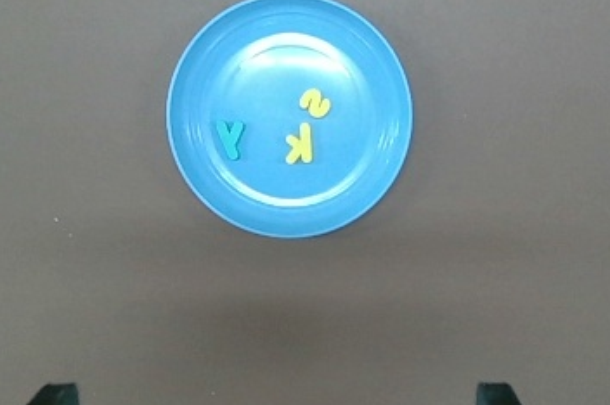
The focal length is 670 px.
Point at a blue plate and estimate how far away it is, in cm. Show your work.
Location: (288, 101)
Edges: (167, 115), (411, 115)
Apparent span = 411 - 167 = 244 px
Actual span: about 19.7 cm
Depth = focal length * actual span / apparent span = 670 * 19.7 / 244 = 54.1 cm
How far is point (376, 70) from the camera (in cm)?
54.8
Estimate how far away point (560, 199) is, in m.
0.571
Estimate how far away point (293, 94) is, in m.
0.556
